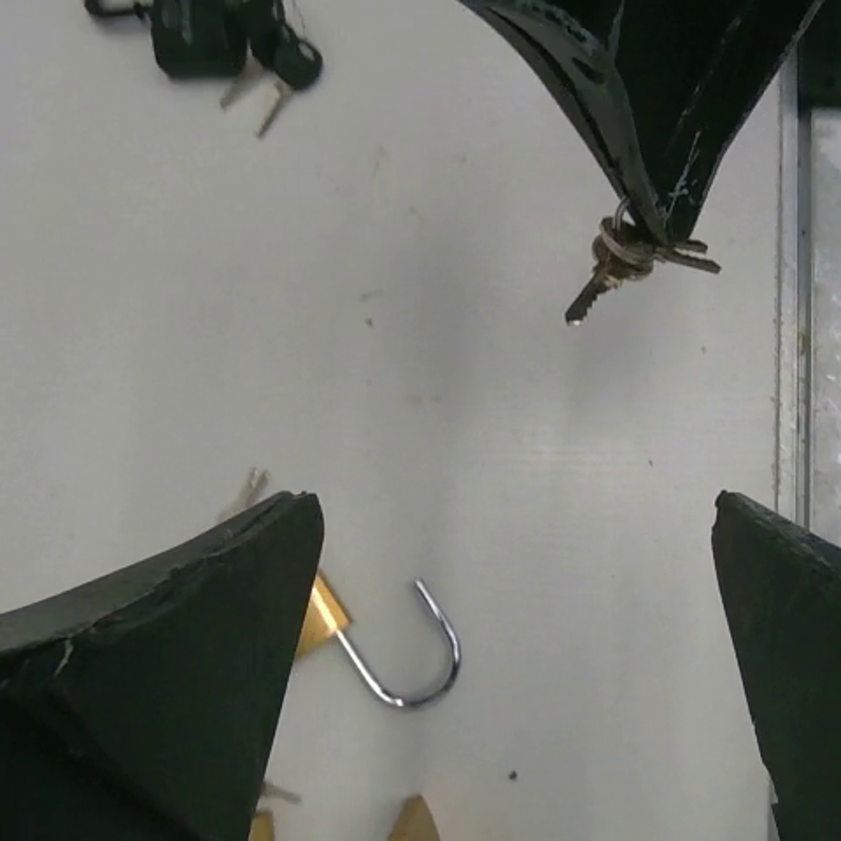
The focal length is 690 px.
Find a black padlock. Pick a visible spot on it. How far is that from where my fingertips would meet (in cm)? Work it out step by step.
Where the fingertips would meet: pixel (512, 510), depth: about 14.9 cm
Black padlock: pixel (198, 34), depth: about 40.2 cm
Ahead = object depth - fingertip depth = 40.2 - 14.9 = 25.3 cm
Right of the fingertips: about -18.6 cm
Down from the fingertips: about -25.1 cm
Straight-line distance = sqrt(ahead^2 + right^2 + down^2) = sqrt(25.3^2 + (-18.6)^2 + (-25.1)^2) = 40.2 cm
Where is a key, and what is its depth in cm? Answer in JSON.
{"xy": [298, 62], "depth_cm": 40.9}
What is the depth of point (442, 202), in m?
0.406
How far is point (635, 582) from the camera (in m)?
0.372
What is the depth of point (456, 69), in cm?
41.7
